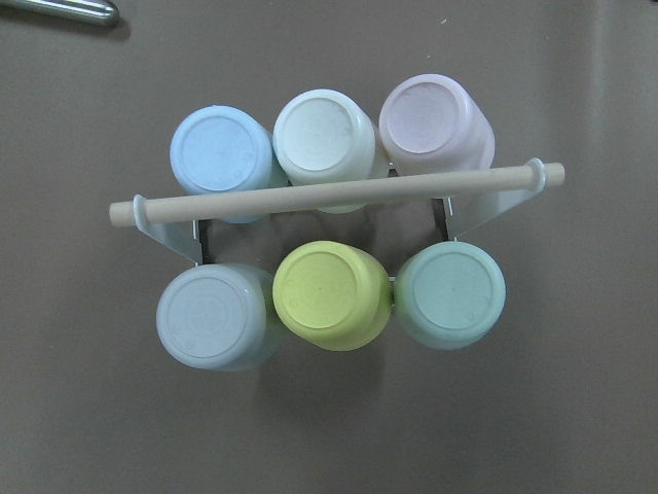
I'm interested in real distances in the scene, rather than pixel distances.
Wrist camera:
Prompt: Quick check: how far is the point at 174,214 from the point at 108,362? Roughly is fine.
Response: 21 centimeters

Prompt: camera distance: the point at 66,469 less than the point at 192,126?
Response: No

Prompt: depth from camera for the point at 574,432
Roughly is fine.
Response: 42 centimeters

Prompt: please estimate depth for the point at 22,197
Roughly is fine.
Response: 42 centimeters

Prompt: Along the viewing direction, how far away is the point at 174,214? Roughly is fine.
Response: 26 centimeters

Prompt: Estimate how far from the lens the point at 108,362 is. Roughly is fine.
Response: 41 centimeters

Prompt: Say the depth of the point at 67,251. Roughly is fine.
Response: 42 centimeters

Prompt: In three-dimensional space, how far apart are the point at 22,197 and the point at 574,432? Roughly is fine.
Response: 53 centimeters

